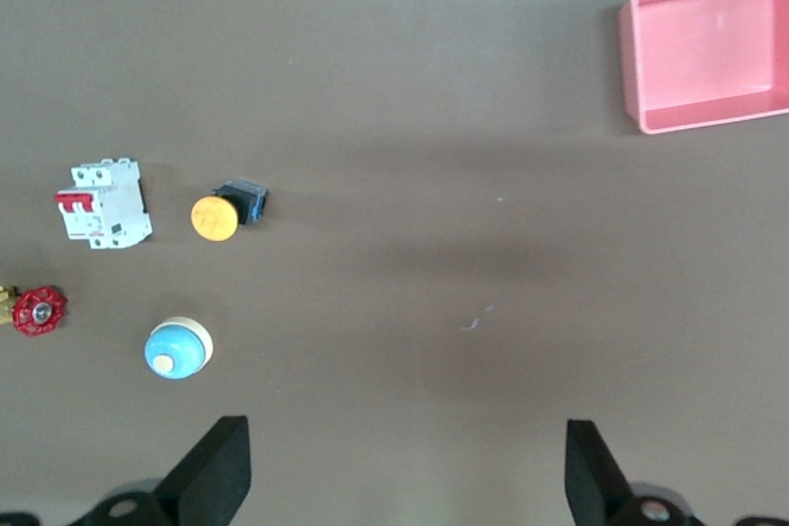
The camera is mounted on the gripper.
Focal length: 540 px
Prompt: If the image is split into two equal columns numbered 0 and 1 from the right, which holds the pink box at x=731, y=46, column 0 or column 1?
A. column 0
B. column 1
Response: A. column 0

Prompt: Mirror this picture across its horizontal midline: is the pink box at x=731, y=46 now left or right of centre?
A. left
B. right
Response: B. right

